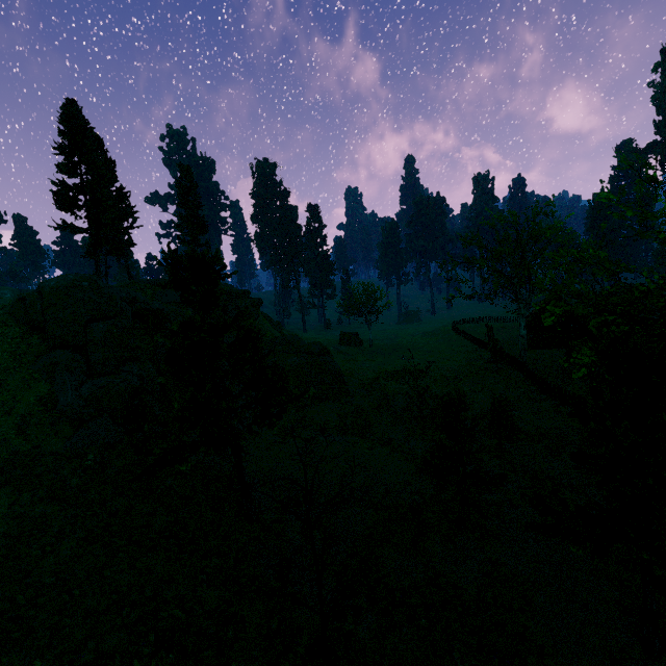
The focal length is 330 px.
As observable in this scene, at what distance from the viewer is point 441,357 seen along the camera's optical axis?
44.0 metres

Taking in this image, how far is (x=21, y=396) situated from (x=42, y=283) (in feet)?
25.6

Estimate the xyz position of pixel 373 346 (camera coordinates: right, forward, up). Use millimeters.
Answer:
(6726, 55906, -2184)

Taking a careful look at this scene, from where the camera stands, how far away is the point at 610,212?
35.4ft

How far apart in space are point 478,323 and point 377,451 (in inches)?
2239

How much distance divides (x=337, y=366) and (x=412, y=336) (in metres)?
39.2

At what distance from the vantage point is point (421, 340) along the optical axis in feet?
202

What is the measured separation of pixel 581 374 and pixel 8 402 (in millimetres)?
28188

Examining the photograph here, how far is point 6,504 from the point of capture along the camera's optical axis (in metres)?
13.9

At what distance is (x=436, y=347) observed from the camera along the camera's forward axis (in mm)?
51281

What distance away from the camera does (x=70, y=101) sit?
28531 mm

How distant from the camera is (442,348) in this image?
164 feet

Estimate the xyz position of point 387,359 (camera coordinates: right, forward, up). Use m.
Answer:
(7.37, 44.91, -3.58)

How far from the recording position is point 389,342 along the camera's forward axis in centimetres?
6359

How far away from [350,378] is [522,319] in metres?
18.8

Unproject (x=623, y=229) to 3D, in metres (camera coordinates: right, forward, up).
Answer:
(68.40, 78.31, 24.35)

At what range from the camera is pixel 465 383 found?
3403cm
